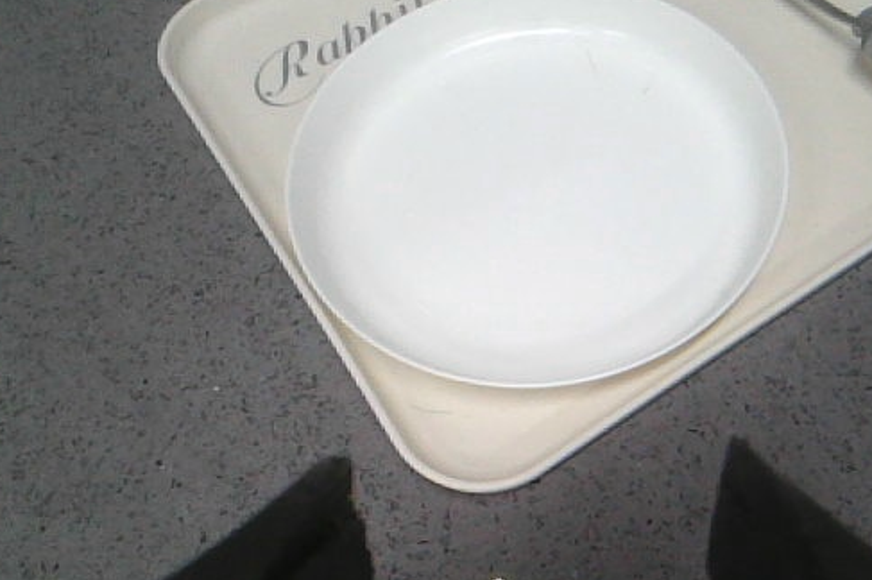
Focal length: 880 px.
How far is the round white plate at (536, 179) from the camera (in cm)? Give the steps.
Actual size ~ 18.0 cm
Edges: (289, 183), (785, 183)
Apparent size = 785 - 289 = 496 px
Depth = focal length * actual size / apparent size = 880 * 18.0 / 496 = 31.9 cm
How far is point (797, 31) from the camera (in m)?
0.365
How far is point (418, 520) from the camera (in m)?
0.281
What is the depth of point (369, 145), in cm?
35.0
